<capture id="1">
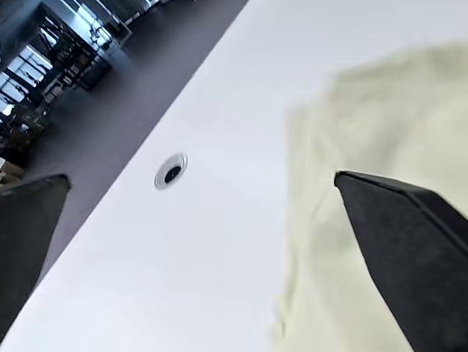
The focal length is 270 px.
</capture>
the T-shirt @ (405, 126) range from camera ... 21.0 cm
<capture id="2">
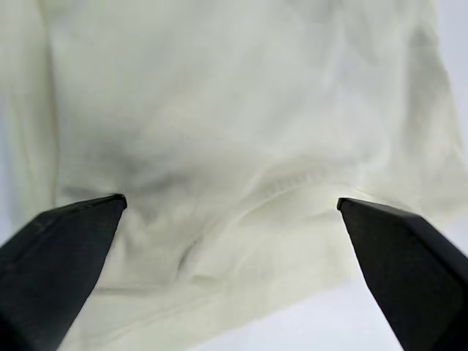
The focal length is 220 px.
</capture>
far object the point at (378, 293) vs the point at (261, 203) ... The point at (261, 203)
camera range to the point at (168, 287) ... 10.4 cm
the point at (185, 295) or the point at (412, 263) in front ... The point at (412, 263)
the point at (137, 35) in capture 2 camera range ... 9.2 cm
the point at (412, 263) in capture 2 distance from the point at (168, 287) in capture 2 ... 9.4 cm
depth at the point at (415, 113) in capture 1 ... 21.1 cm
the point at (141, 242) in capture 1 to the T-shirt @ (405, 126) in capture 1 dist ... 29.5 cm
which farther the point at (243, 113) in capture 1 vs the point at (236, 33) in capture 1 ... The point at (236, 33) in capture 1
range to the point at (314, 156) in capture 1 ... 24.8 cm
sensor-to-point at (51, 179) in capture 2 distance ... 8.7 cm
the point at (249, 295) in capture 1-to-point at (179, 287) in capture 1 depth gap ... 4.7 cm
